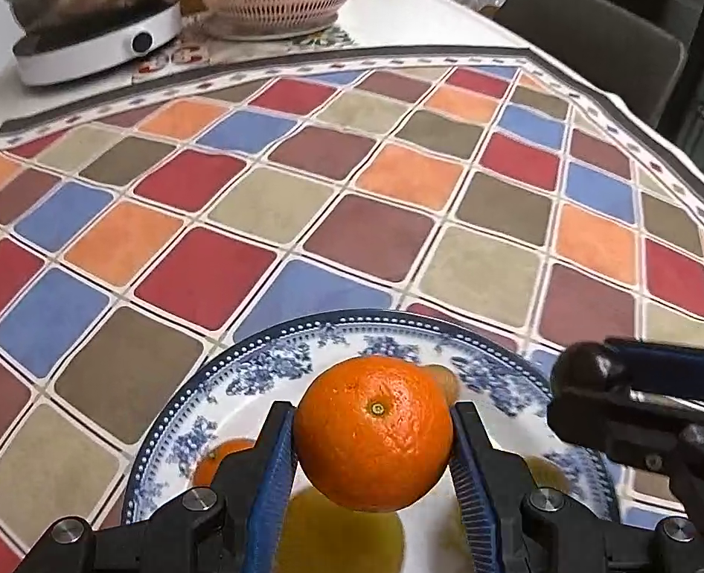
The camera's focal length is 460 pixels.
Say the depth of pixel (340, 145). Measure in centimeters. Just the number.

36.3

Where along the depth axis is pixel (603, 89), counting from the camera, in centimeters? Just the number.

55.3

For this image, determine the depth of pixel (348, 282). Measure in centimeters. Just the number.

26.6

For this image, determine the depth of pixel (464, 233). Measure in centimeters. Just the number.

29.9

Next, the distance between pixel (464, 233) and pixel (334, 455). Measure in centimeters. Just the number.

23.2

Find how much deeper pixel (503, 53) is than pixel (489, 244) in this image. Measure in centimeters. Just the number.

27.2

